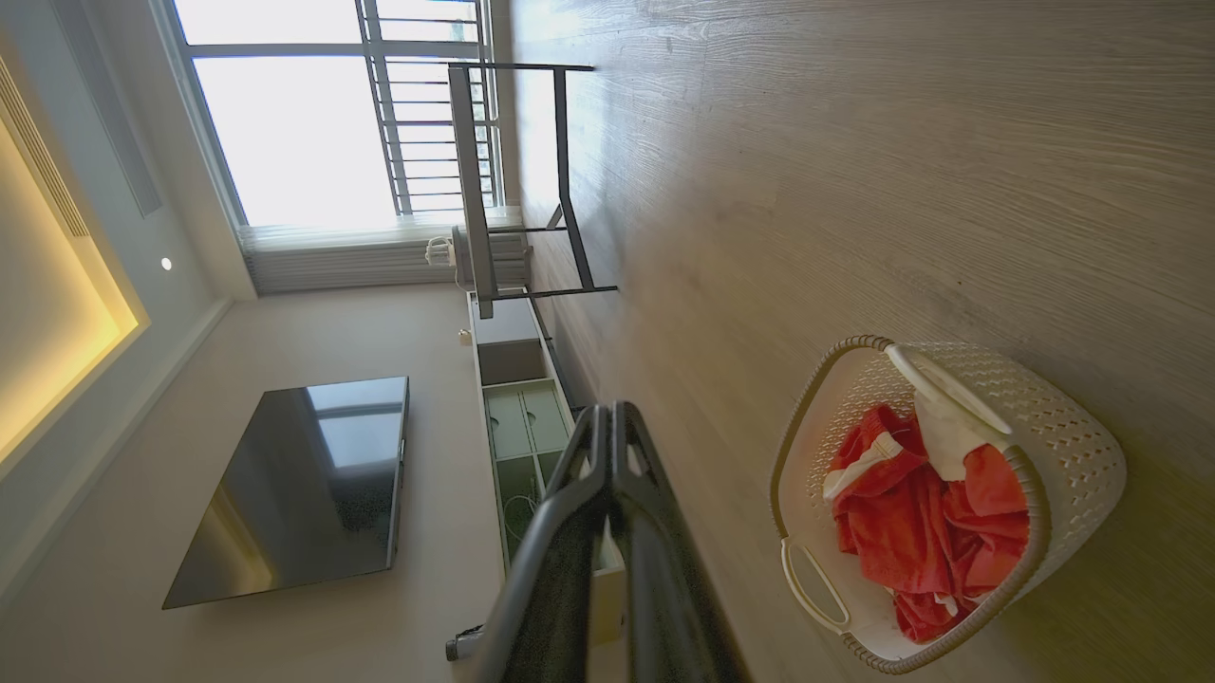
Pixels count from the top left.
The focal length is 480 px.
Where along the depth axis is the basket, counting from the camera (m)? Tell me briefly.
The camera is separated from the basket by 0.319 metres.

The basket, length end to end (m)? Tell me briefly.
The overall length of the basket works out to 0.326 metres.

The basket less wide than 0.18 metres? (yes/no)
no

